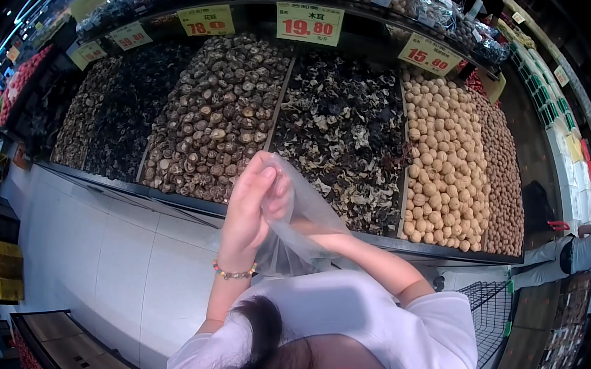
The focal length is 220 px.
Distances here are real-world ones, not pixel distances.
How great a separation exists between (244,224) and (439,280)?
4.952 feet

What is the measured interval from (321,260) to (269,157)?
0.239 meters

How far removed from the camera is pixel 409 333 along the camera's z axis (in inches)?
6.84

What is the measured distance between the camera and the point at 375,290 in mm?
253

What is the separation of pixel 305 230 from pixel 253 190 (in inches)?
7.21

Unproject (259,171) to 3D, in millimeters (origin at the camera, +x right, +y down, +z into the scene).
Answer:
(-40, -15, 247)

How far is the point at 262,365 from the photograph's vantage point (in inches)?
5.86

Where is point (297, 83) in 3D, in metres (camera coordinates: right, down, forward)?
(0.011, -0.336, 0.677)

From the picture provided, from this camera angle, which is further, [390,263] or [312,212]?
[390,263]

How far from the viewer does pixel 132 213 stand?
130.7cm

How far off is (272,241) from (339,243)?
0.383 ft

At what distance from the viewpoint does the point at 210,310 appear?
0.310 m

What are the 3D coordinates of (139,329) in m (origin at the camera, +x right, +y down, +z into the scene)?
(-1.131, 1.043, 1.030)

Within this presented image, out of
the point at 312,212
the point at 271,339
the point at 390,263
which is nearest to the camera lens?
the point at 271,339

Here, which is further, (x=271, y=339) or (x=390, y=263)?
(x=390, y=263)

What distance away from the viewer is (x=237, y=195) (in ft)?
0.792

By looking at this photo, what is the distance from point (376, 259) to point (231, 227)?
0.265m

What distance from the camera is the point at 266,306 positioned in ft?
0.714

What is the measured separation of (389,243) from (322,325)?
439 millimetres

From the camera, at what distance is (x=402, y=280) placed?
337 mm

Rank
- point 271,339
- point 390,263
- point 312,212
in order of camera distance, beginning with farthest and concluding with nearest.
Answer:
1. point 390,263
2. point 312,212
3. point 271,339

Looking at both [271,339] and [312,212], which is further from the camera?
[312,212]

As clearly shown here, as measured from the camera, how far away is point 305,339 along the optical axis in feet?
0.585
